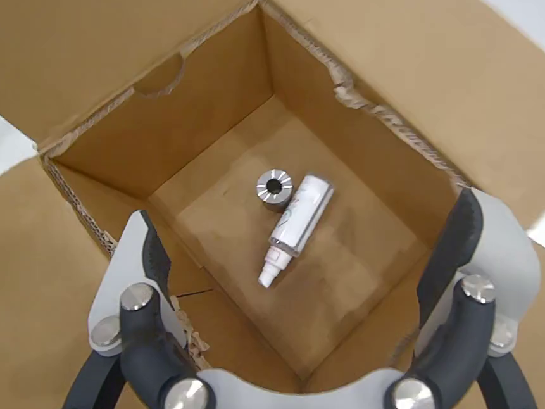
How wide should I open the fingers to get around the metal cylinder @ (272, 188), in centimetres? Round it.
Probably around 4 centimetres.
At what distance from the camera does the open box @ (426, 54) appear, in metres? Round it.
About 0.25 metres.
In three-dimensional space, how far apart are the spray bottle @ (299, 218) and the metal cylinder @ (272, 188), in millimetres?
Somewhere around 45 millimetres.
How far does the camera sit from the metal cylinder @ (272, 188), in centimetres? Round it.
Its depth is about 34 centimetres.
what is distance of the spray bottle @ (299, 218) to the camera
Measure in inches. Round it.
Close to 13 inches.
